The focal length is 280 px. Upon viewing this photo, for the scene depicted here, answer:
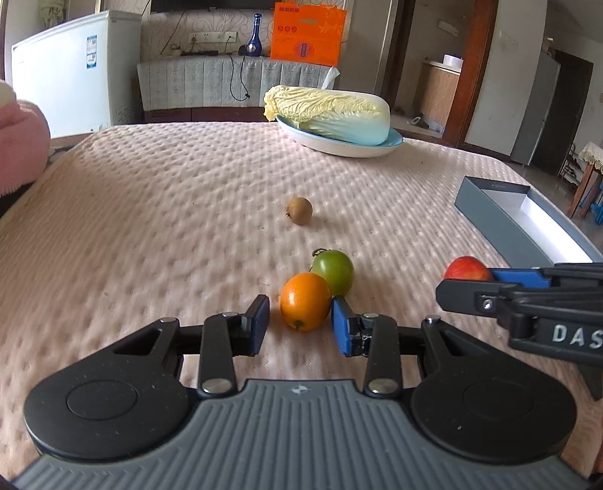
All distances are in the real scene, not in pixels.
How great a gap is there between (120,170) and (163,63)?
4.930ft

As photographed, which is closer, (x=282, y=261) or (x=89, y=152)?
(x=282, y=261)

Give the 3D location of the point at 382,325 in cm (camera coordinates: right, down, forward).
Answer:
(3.0, 3.2, 9.5)

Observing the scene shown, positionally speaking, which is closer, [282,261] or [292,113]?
[282,261]

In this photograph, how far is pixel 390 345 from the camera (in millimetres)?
80

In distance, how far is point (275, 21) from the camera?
1.248 m

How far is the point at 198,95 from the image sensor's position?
146.3 centimetres

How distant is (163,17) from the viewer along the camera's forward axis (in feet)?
4.441

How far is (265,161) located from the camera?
341mm

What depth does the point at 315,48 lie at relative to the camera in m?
1.374

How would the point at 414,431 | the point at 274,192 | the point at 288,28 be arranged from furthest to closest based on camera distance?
the point at 288,28 → the point at 274,192 → the point at 414,431

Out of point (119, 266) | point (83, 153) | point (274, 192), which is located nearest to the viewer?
point (119, 266)

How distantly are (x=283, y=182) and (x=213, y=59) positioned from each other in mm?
1495

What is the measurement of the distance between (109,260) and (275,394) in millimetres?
187

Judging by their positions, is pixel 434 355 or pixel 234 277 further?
pixel 234 277

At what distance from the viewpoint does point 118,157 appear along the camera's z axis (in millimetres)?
312

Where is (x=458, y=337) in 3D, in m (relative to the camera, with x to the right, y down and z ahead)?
(0.053, 0.034, 0.080)

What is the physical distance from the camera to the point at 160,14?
1328 millimetres

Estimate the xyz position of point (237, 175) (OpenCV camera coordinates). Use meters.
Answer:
(-0.070, -0.068, 0.303)

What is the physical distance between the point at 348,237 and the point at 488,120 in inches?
115.67

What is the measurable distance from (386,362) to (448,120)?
302.1 centimetres

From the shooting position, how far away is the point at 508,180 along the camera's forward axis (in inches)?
18.44

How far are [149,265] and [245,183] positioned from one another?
0.470 ft
